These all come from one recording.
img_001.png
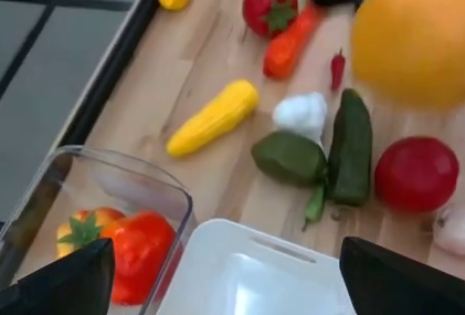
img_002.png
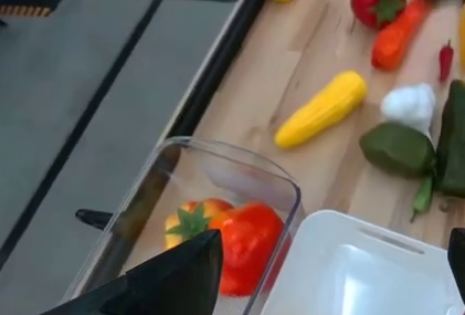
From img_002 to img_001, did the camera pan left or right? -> right
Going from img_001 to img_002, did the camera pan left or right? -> left
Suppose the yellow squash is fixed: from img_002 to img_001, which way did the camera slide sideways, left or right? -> right
